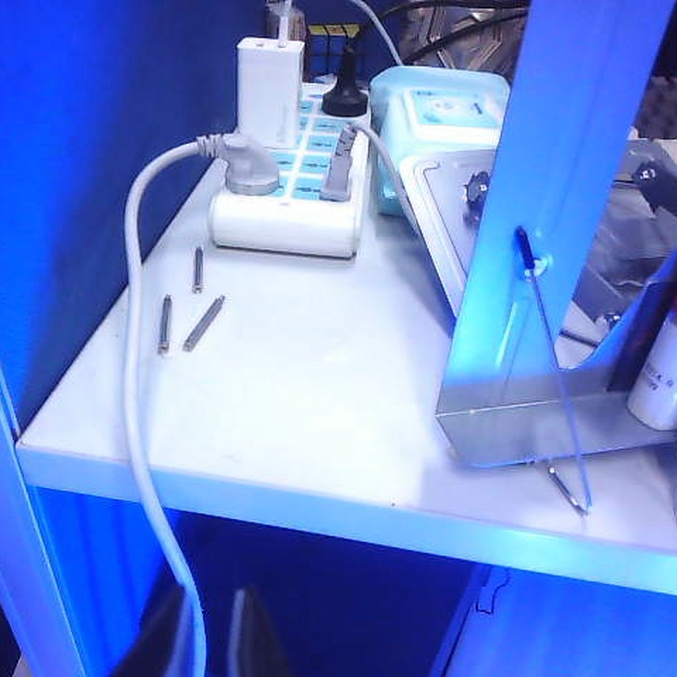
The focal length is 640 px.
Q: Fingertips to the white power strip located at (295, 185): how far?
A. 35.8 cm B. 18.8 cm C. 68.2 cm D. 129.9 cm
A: A. 35.8 cm
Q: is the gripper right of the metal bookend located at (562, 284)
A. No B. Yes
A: A. No
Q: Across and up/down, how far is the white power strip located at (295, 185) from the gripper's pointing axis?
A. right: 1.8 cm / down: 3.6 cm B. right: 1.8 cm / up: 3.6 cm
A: A. right: 1.8 cm / down: 3.6 cm
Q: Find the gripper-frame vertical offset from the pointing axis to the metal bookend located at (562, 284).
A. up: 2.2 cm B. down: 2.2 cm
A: B. down: 2.2 cm
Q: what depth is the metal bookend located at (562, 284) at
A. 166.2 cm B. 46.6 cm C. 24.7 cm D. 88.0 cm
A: C. 24.7 cm
